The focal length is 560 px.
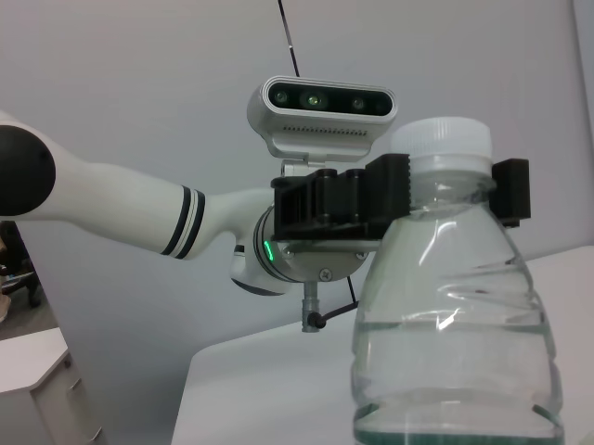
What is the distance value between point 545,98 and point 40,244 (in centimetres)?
68.2

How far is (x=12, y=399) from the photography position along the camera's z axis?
52.02 inches

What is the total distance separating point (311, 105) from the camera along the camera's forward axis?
0.31m

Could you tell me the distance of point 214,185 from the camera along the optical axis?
0.74 m

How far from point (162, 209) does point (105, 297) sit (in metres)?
0.39

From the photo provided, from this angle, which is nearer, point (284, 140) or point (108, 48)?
point (284, 140)

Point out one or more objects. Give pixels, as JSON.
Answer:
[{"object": "bottle", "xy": [455, 344]}]

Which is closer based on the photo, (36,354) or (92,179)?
(92,179)

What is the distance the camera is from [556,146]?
0.76m

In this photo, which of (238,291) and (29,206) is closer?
(29,206)

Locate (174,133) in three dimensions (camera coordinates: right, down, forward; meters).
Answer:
(-0.164, -0.115, 0.720)

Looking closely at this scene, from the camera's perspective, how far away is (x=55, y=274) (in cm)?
73.7

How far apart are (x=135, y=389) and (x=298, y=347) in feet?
0.83

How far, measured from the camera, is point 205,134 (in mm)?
726

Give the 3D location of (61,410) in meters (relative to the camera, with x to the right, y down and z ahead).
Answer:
(-0.605, 0.467, 1.422)

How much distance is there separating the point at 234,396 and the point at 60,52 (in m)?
0.46

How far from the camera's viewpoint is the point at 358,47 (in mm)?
722

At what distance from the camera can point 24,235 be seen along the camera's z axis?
2.365ft
